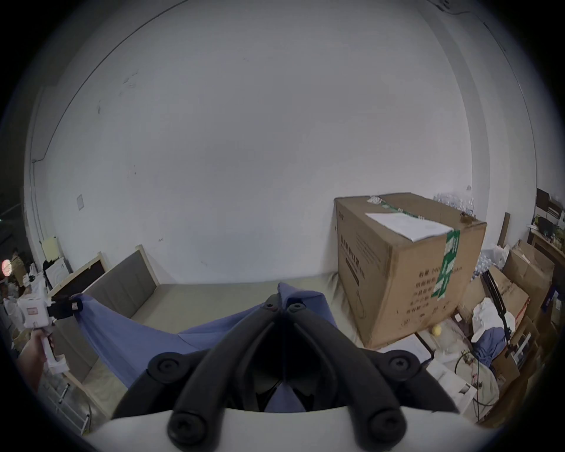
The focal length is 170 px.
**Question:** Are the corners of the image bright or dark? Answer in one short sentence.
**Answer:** The corners are dark, fading to black.

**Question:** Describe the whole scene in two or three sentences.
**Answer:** A wide-angle view shows a room with a large, plain pale wall and a big brown carton standing in front of it. A blue piece of fabric stretches from a white device on the left to the dark gripper in the foreground. The right side is cluttered with more boxes, cables and other items.

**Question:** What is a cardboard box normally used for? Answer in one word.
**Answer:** Packaging

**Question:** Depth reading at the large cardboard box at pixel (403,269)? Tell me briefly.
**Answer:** The large cardboard box at pixel (403,269) sits about 15.0 in away.

